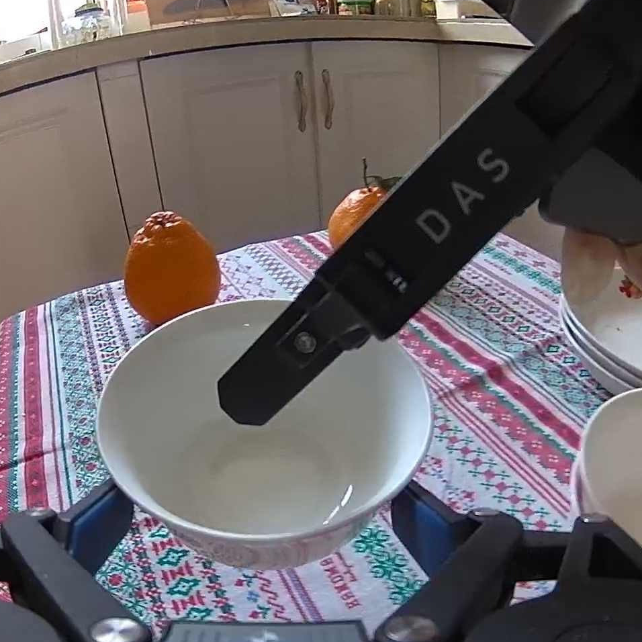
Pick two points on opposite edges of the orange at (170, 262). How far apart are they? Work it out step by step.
Actual span ≈ 7.5 cm
Opposite edges: (124, 281), (211, 247)
Span in the image = sqrt((211 - 124)^2 + (281 - 247)^2) = 93 px
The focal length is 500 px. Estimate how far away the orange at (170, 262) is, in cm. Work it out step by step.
Distance from the camera = focal length * actual span / span in the image = 500 * 7.5 / 93 = 40.3 cm
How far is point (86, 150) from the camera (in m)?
0.904
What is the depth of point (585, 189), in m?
0.100
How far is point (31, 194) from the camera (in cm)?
90.5
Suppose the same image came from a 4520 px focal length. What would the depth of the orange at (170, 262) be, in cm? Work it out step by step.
Distance from the camera = focal length * actual span / span in the image = 4520 * 7.5 / 93 = 364.5 cm
